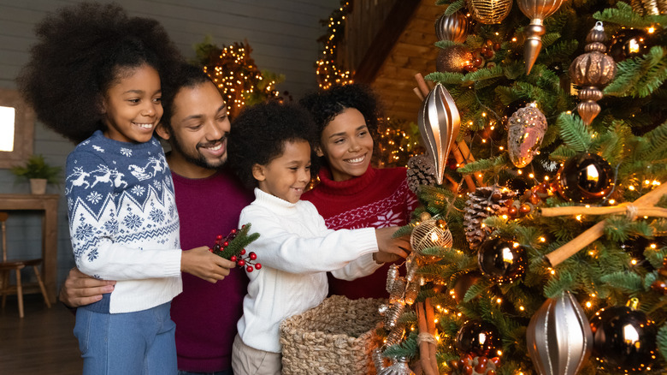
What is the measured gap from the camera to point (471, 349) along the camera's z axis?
0.94 meters

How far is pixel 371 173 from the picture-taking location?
6.26ft

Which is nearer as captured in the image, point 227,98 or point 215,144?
point 215,144

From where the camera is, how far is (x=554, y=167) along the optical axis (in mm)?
1012

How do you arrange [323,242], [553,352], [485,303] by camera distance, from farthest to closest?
[323,242], [485,303], [553,352]

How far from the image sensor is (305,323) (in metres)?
1.41

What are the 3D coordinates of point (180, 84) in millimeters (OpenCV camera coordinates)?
(-482, -325, 1653)

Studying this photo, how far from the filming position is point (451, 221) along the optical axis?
3.74 feet

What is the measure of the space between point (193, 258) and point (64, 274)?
182 inches

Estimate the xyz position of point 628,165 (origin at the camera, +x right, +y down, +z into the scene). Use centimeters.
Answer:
(46, -3, 82)

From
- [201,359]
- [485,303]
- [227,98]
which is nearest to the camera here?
[485,303]

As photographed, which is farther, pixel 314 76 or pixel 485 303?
pixel 314 76

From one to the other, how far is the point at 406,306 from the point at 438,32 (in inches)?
24.9

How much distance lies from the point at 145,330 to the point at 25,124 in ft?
14.5

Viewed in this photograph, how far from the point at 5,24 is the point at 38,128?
0.98m

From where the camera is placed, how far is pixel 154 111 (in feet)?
4.77

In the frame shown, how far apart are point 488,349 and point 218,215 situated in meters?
1.04

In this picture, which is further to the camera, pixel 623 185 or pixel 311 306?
pixel 311 306

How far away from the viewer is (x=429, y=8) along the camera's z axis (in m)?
3.86

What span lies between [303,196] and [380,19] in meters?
2.87

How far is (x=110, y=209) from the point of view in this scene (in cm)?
131

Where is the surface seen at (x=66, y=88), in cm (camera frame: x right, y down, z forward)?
(-74, -28, 146)

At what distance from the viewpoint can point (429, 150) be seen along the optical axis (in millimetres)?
1030
